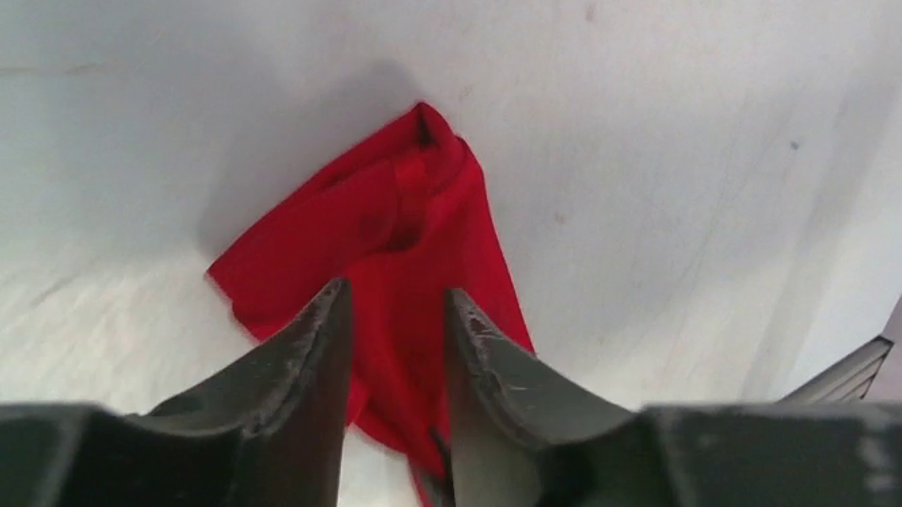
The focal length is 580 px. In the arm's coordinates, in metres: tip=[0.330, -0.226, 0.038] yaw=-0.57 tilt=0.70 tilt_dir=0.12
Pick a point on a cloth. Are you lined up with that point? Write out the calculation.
Cloth: at (384, 223)
Spot straight below the gripper: (352, 265)
Error right in the image ≈ 0.010 m
Error up in the image ≈ 0.011 m
Image right, in the arm's axes = (cos(yaw), sin(yaw)) = (cos(-0.57), sin(-0.57)) = (0.842, -0.540)
Image up, in the arm's axes = (-sin(yaw), cos(yaw)) = (0.540, 0.842)
Move = error right × image right + error up × image up = 0.010 × (0.842, -0.540) + 0.011 × (0.540, 0.842) = (0.014, 0.004) m
Goal = tip + move = (0.330, -0.226) + (0.014, 0.004) = (0.344, -0.222) m
Length of the move = √(0.014² + 0.004²) = 0.015 m
Lined up (within 0.02 m)? 0.015 < 0.02, so yes
